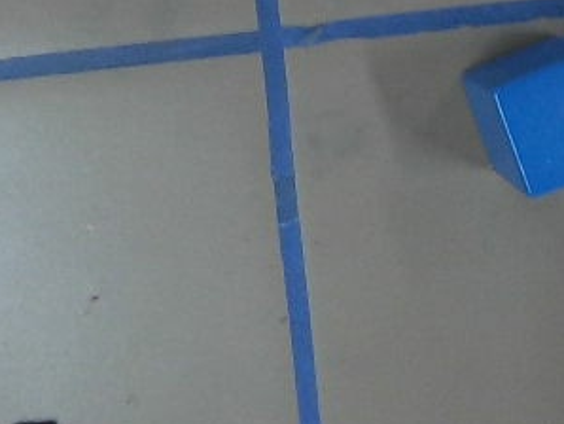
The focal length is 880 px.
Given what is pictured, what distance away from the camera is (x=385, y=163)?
1.319ft

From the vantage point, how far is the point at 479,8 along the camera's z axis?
386 millimetres

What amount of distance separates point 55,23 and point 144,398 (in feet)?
0.59

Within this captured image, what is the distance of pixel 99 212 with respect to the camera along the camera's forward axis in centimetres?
40.0

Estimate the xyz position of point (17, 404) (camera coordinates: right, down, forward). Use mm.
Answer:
(-124, 90, 423)

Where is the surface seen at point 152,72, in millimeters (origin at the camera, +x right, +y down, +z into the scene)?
(-57, -61, 384)

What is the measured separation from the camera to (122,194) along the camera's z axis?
39.9 cm

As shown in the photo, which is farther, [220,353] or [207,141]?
[220,353]

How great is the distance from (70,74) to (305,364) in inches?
6.83

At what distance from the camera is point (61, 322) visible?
0.41 meters

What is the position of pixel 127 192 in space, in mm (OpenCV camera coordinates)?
(-70, -9, 398)

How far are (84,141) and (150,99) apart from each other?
0.116ft

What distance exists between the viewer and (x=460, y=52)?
0.39 m

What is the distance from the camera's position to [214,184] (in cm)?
40.0

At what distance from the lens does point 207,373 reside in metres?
0.42

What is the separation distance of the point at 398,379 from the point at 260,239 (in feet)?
0.31

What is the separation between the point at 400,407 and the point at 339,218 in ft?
0.32

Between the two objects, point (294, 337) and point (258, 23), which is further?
point (294, 337)

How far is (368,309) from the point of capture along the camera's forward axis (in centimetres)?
42.0

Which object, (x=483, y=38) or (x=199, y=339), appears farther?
(x=199, y=339)

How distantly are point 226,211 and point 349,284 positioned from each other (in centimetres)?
6.7
